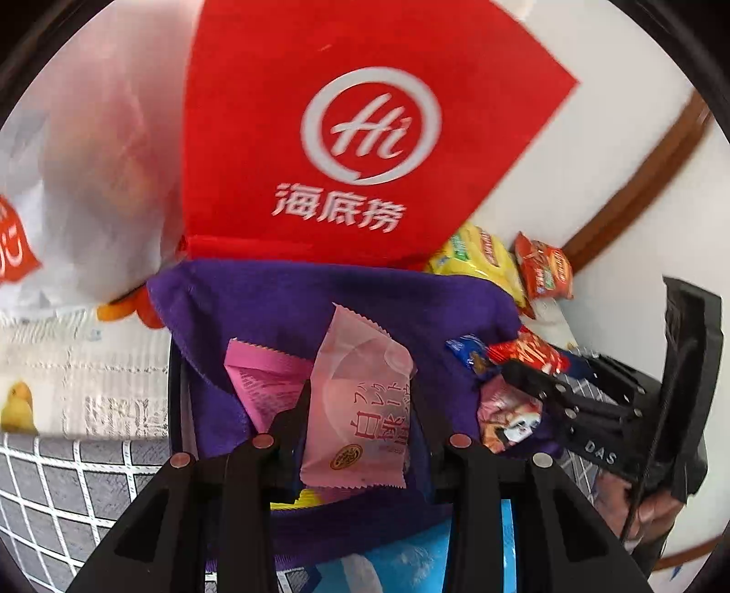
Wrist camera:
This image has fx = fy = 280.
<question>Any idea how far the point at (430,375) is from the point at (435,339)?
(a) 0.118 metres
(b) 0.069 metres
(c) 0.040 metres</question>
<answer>(c) 0.040 metres</answer>
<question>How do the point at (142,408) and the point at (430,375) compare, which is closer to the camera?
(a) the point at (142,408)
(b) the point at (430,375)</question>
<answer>(a) the point at (142,408)</answer>
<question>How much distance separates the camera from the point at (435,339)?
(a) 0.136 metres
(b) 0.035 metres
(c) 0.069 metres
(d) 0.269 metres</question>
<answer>(d) 0.269 metres</answer>
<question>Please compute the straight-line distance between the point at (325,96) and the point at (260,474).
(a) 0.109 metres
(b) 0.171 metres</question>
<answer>(b) 0.171 metres</answer>
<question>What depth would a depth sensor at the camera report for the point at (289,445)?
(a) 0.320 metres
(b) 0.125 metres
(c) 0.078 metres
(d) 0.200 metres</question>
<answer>(c) 0.078 metres</answer>
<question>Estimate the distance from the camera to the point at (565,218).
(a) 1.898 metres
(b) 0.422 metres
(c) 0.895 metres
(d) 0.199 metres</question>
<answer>(b) 0.422 metres</answer>
